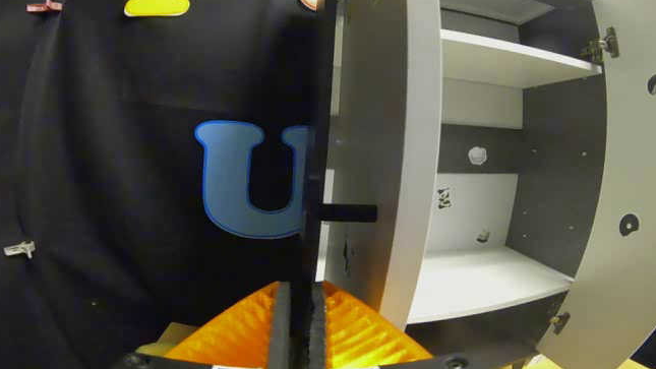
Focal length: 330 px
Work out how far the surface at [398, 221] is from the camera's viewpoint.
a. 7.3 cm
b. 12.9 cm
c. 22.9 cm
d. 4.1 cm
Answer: b
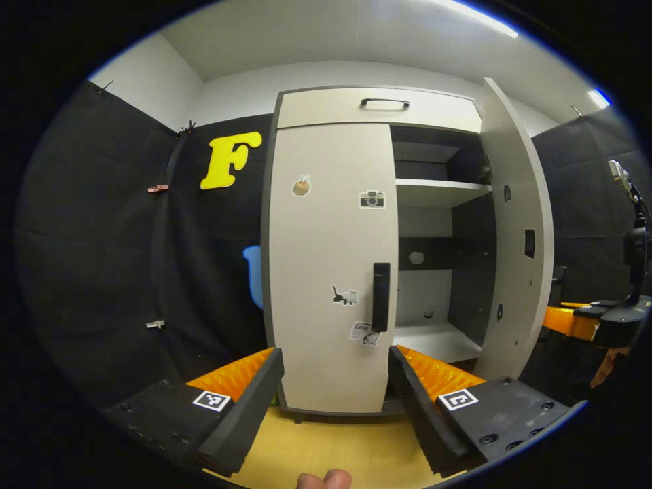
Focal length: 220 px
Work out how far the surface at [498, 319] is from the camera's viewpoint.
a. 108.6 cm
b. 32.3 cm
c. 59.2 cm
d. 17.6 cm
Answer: b
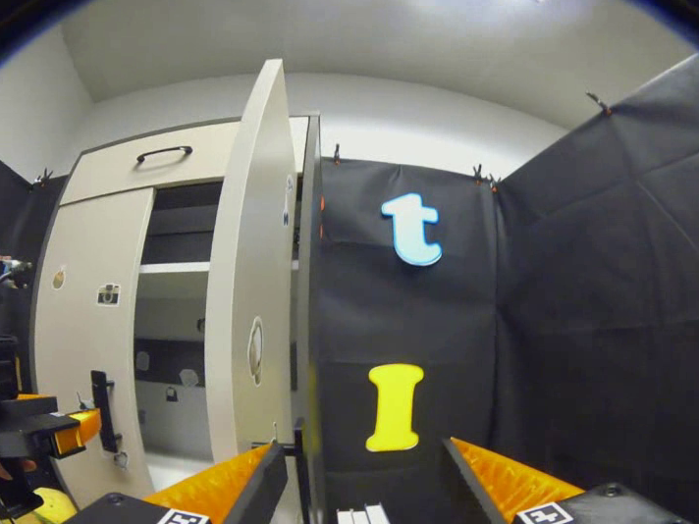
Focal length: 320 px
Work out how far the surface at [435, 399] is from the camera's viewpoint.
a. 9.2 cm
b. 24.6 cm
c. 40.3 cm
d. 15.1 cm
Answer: c
